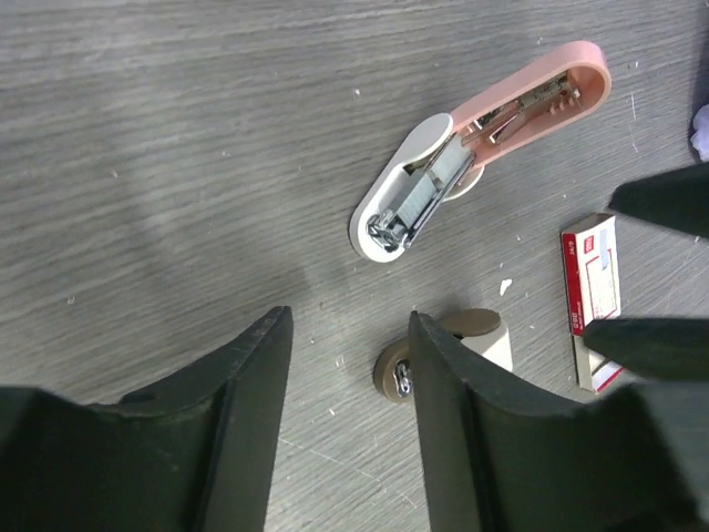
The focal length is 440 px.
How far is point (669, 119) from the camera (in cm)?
30.0
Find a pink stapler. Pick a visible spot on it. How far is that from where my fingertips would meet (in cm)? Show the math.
Where the fingertips would meet: pixel (348, 317), depth: about 14.9 cm
Pink stapler: pixel (439, 163), depth: about 17.9 cm
Ahead = object depth - fingertip depth = 17.9 - 14.9 = 3.0 cm
Right of the fingertips: about 3.7 cm
Down from the fingertips: about -6.0 cm
Straight-line distance = sqrt(ahead^2 + right^2 + down^2) = sqrt(3.0^2 + 3.7^2 + (-6.0)^2) = 7.7 cm
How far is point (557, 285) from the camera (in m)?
0.263
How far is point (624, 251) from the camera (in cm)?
29.5
